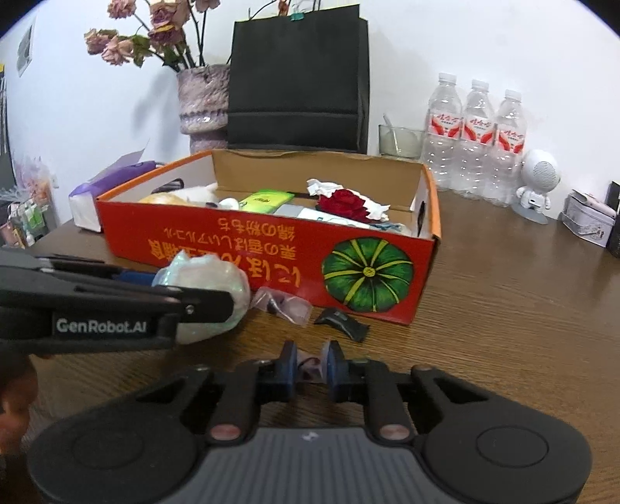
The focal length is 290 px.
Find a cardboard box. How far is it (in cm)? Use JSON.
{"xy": [371, 273], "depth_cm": 18.3}
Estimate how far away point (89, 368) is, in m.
0.156
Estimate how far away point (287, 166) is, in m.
0.395
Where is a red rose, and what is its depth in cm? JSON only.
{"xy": [347, 205], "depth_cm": 29.6}
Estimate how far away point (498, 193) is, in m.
0.453
